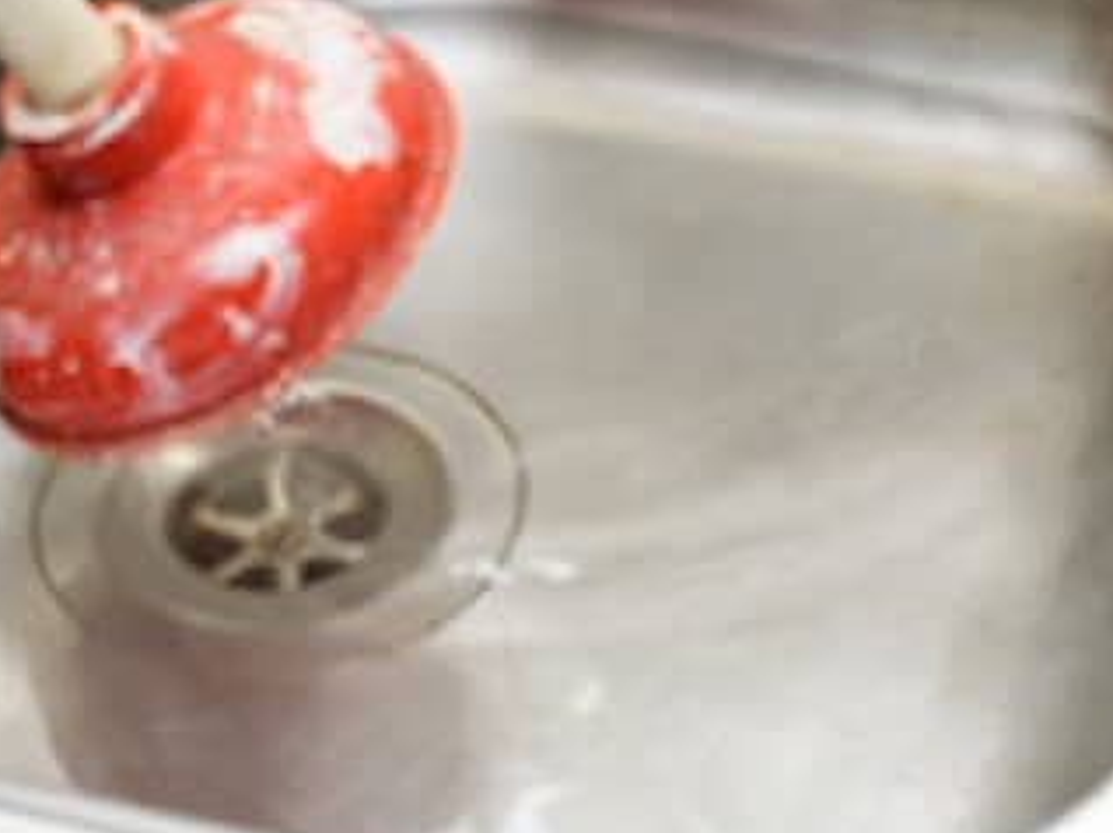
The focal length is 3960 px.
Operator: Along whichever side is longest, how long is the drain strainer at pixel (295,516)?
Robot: approximately 4 inches
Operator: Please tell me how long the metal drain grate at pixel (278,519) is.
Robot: approximately 2 inches
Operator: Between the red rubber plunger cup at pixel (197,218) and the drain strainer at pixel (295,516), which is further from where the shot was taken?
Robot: the drain strainer
